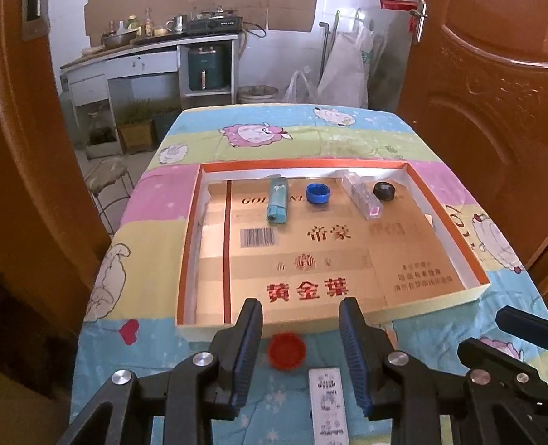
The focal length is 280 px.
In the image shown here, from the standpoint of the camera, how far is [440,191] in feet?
1.274

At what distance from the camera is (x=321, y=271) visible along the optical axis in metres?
0.268

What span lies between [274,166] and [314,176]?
5.9 cm

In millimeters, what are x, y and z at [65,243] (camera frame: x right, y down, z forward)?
(-201, 17, 212)

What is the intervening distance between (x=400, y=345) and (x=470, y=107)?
75.3cm

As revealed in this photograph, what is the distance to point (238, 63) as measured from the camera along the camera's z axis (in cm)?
158.1

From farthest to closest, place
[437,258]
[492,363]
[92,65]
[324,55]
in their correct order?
[324,55], [92,65], [437,258], [492,363]

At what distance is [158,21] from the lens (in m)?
1.522

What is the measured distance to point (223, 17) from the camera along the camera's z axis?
1246mm

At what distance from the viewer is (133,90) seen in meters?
1.679

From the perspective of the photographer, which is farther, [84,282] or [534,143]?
[534,143]

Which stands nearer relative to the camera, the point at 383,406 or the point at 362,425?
the point at 383,406

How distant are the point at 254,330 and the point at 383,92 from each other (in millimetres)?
1726

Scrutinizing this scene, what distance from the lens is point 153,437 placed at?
0.486 ft

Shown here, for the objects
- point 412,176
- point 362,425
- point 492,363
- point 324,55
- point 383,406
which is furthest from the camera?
point 324,55

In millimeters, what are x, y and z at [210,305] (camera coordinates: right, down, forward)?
(-59, 74, 240)

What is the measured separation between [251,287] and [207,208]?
12.8cm

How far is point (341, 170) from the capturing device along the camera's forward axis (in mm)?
378

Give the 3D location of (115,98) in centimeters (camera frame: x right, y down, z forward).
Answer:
(-107.5, -82.7, 151.2)

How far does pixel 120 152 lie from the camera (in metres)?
1.725

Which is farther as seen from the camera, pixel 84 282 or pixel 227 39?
pixel 227 39

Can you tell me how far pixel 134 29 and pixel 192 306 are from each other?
2004 millimetres

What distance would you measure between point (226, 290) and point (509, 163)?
2.300 feet
